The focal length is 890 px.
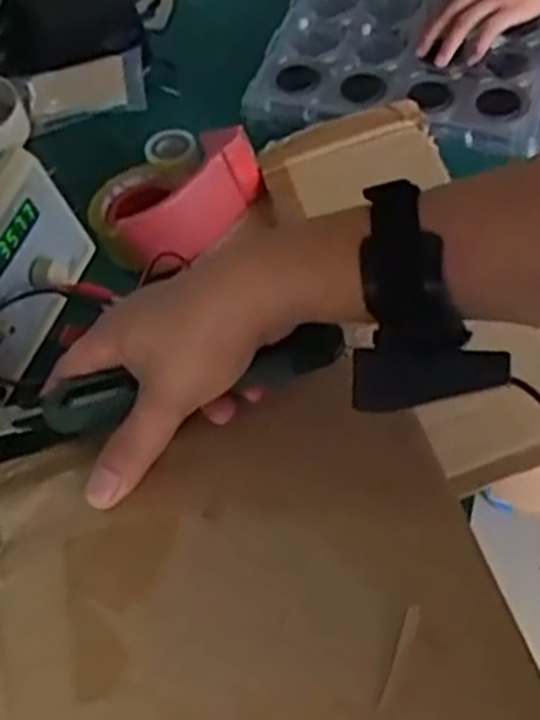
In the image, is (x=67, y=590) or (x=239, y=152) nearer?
(x=67, y=590)

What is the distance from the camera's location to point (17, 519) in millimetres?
423

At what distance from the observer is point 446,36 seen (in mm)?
868

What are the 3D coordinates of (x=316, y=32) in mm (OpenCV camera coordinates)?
(50, -357, 942)

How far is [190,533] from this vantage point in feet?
1.357

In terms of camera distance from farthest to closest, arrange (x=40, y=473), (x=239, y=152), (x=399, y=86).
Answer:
(x=399, y=86)
(x=239, y=152)
(x=40, y=473)

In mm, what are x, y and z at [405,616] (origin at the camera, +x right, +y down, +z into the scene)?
(59, 109, 386)

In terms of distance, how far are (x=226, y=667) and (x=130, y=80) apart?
2.362 ft

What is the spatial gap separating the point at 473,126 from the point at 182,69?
1.136 feet

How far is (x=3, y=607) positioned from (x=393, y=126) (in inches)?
22.75

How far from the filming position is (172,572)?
40.3cm

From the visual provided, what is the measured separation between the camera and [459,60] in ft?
2.888

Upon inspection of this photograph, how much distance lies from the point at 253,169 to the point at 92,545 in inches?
19.57

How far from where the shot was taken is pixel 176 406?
0.424 metres

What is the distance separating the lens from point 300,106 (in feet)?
2.874

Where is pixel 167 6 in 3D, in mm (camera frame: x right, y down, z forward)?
(-121, -421, 1043)

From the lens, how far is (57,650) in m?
0.386

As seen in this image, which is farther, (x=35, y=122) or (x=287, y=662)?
(x=35, y=122)

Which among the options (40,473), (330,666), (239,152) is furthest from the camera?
(239,152)

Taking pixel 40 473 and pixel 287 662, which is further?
pixel 40 473

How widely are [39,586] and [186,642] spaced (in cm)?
7.0

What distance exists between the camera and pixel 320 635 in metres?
0.384

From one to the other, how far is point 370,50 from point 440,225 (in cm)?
60.6
